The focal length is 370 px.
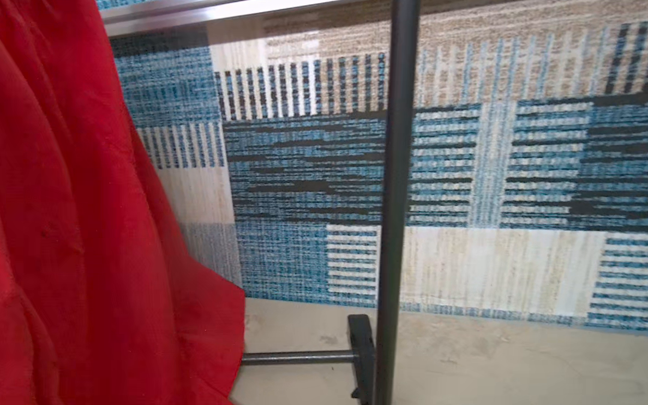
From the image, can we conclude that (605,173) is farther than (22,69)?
Yes

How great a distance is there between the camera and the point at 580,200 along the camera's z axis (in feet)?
1.546

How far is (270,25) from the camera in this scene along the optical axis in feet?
1.491

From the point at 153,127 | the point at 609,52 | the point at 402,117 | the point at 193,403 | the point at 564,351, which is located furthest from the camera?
the point at 153,127

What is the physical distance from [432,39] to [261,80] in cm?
20.1

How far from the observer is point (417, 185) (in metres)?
0.498

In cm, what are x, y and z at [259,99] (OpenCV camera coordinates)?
(-8.9, -12.6, 48.8)

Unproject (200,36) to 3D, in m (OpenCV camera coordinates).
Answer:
(-0.162, -0.199, 0.468)

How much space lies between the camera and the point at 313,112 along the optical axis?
1.594 feet

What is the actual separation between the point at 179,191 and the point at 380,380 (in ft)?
1.294

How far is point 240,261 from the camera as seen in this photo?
1.878ft

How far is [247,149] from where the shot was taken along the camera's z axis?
0.515m

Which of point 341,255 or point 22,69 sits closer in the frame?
point 22,69

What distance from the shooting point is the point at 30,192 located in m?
0.214

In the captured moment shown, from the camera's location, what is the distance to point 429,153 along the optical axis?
19.01 inches

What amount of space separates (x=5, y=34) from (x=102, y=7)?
0.928 ft

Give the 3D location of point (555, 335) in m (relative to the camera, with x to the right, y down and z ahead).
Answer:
(0.263, 0.147, 0.471)

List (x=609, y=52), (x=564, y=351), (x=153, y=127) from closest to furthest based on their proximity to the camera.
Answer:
(x=609, y=52)
(x=564, y=351)
(x=153, y=127)

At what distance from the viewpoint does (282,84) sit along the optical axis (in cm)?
47.9

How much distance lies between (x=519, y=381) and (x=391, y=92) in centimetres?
33.5

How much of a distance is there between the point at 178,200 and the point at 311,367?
313 millimetres

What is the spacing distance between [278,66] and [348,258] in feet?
0.860

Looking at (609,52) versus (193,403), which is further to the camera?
(609,52)
